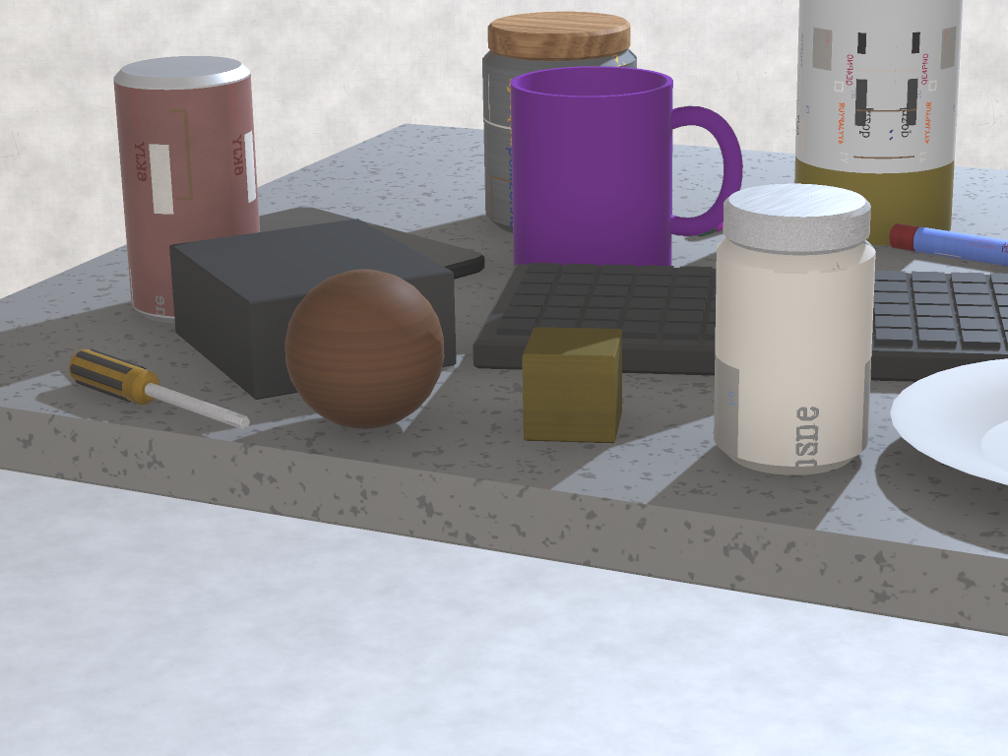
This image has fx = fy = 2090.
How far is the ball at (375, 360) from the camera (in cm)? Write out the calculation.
Physical size ≈ 6.5 cm
Edges: (308, 293), (420, 405)
Apparent size = √((420 − 308)² + (405 − 293)²) = 158 px
Distance = focal length × physical size / apparent size = 2090 × 6.5 / 158 = 86.0 cm
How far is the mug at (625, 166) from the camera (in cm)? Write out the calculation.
Physical size ≈ 11.8 cm
Edges: (512, 168), (743, 164)
Apparent size = √((743 − 512)² + (168 − 164)²) = 231 px
Distance = focal length × physical size / apparent size = 2090 × 11.8 / 231 = 106.8 cm
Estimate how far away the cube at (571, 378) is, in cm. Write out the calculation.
Physical size ≈ 4.9 cm
Edges: (571, 328), (571, 441)
Apparent size = 441 − 328 = 113 px
Distance = focal length × physical size / apparent size = 2090 × 4.9 / 113 = 90.6 cm
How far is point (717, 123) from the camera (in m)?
1.068
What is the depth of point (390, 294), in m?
0.852
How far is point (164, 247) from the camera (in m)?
1.010
